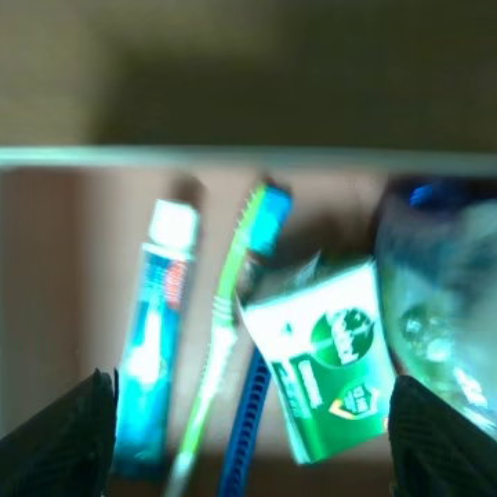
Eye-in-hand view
In the left-right direction, the green packet is displaced from the claw by 0.03 meters to the right.
